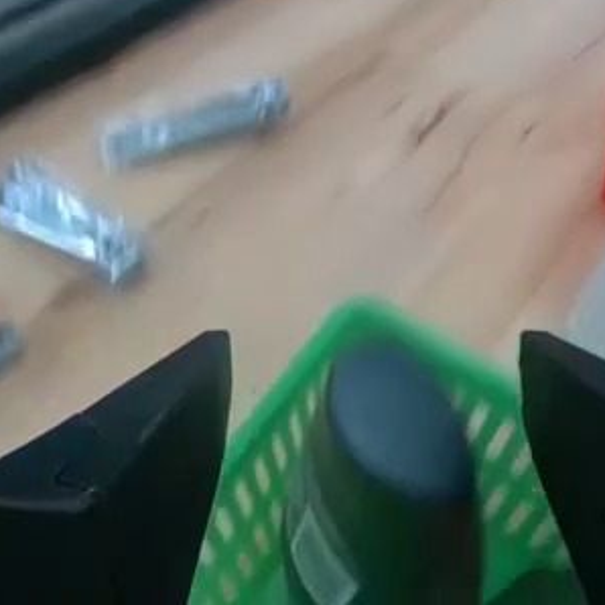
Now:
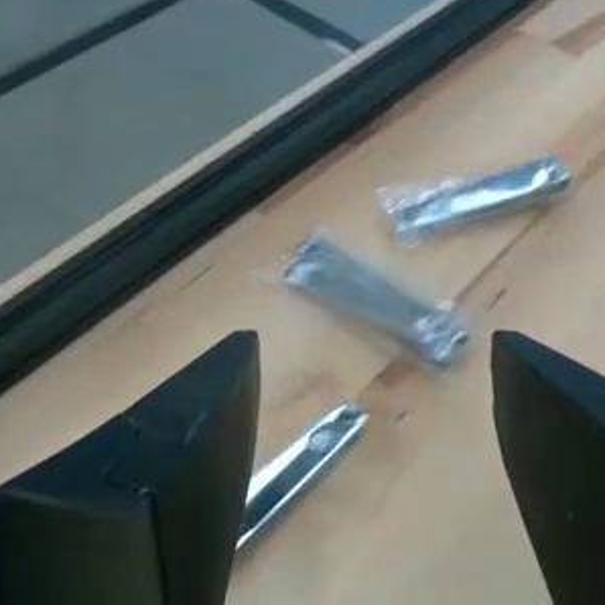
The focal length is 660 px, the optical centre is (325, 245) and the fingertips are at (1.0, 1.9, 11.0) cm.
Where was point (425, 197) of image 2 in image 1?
[143, 123]
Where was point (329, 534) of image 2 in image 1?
out of view
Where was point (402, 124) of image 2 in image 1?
[148, 58]
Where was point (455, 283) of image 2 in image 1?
[159, 206]
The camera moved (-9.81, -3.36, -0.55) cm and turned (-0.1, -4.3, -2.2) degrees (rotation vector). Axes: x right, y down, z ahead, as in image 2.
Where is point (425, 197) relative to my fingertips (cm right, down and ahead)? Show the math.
Same point in image 1: (143, 123)
Lens distortion: small
With the camera's turn undone = (143, 123) rotated by (0.1, 4.3, 2.2) degrees = (200, 118)
Parallax in x = 200 − 425 = -225 px
Pixels from centre = 200 − 325 = -125 px
Depth = (focal length × move right − pixels from centre × move ahead) ÷ parallax = (660 × (-9.81) − (-125) × (-0.55)) ÷ (-225) = (-6474.6 − 68.75) ÷ (-225) = -6543.35 ÷ (-225) = 29.1 cm
Right of the camera = (x − centre x) × depth ÷ focal length = (425 − 325) × 29.1 ÷ 660 = 4.4 cm
Down from the camera = (y − centre y) × depth ÷ focal length = (197 − 245) × 29.1 ÷ 660 = -2.1 cm
Offset = (right, down, depth) − fingertips = (4.4, -2.1, 29.1) − (1.0, 1.9, 11.0) = (3.4, -4.0, 18.1) cm
If I closed now, would that point be between the fingertips? no
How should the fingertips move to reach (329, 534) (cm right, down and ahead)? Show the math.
Same point in image 1: out of view, so can't triangulate
Depth ≈ 20.8 cm
Right of the camera = (x − centre x) × depth ÷ focal length = (329 − 325) × 20.8 ÷ 660 = 0.1 cm
Down from the camera = (y − centre y) × depth ÷ focal length = (534 − 245) × 20.8 ÷ 660 = 9.1 cm
Offset = (right, down, depth) − fingertips = (0.1, 9.1, 20.8) − (1.0, 1.9, 11.0) = (-0.9, 7.2, 9.8) cm
If I closed now, would that point be between the fingertips? no
